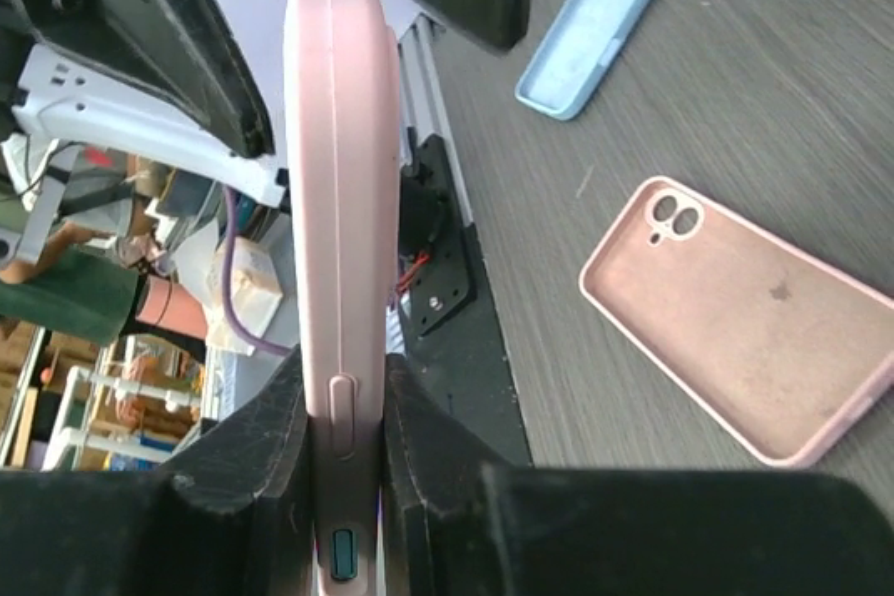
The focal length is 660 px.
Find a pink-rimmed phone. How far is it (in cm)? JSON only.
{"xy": [343, 79], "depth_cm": 7.4}
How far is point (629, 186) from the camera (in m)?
0.402
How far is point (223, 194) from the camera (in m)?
0.911
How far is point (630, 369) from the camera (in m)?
0.358
